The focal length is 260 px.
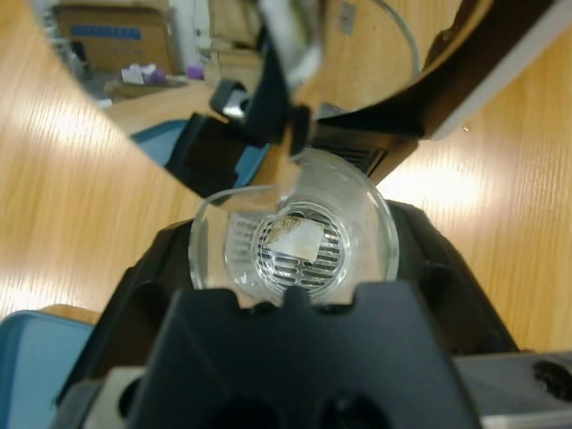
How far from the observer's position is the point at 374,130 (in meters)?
0.072

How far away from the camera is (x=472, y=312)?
0.068 m

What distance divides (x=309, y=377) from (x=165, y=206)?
0.650 ft

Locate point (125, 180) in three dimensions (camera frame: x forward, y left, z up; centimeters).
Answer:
(21.2, 13.3, 4.1)

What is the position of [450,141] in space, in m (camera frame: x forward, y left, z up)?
(0.194, -0.117, 0.066)

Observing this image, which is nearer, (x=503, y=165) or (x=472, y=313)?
(x=472, y=313)

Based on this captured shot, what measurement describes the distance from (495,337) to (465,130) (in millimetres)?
184

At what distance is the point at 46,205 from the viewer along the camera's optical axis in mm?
215

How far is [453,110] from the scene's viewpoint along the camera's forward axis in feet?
0.208

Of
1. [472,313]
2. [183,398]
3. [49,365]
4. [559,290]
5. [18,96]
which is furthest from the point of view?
[18,96]

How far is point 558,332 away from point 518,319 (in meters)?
0.029

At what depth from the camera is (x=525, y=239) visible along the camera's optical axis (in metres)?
0.185

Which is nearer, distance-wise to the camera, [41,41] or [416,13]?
[416,13]

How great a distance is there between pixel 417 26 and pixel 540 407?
9.93 inches

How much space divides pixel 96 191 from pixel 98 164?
0.073ft

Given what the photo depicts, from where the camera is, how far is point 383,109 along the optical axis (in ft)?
0.229

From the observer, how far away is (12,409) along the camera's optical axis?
20.1 cm

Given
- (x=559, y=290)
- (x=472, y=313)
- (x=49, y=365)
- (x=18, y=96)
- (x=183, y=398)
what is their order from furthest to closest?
(x=18, y=96) → (x=49, y=365) → (x=559, y=290) → (x=472, y=313) → (x=183, y=398)

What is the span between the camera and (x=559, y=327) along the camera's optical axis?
6.99 inches

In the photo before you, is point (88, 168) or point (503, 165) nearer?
point (503, 165)

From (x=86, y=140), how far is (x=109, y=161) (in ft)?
0.094

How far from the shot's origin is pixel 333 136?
0.079m

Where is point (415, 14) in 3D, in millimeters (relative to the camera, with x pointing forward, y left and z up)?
(203, -96, 169)
